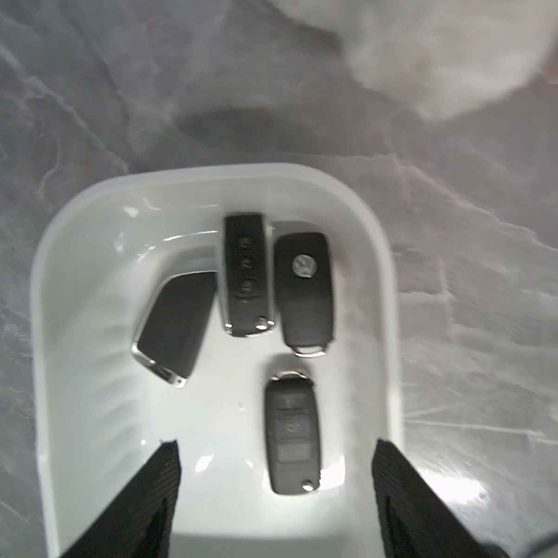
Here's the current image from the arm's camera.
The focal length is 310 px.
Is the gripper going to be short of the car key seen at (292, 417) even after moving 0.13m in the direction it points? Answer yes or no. No.
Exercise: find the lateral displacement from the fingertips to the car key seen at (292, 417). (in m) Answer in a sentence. My estimate is 0.006m right.
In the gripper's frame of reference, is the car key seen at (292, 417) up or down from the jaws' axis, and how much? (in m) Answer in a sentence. You'd move 0.063m down.
